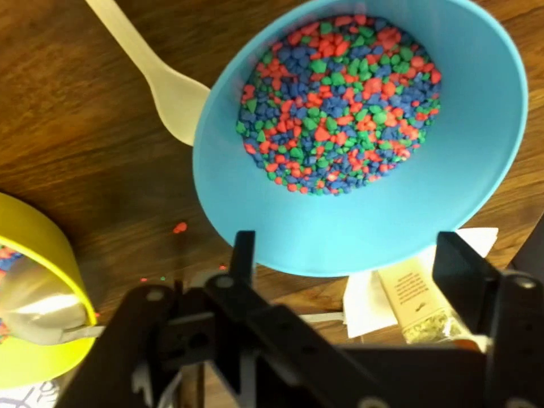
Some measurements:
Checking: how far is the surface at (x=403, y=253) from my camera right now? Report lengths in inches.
10.7in

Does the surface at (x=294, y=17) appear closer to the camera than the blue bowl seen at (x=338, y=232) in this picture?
Yes

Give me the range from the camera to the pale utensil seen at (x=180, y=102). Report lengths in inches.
9.7in

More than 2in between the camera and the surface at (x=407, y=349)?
Yes

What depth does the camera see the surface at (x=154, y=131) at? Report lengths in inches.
10.4in

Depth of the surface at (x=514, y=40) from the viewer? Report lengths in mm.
256mm

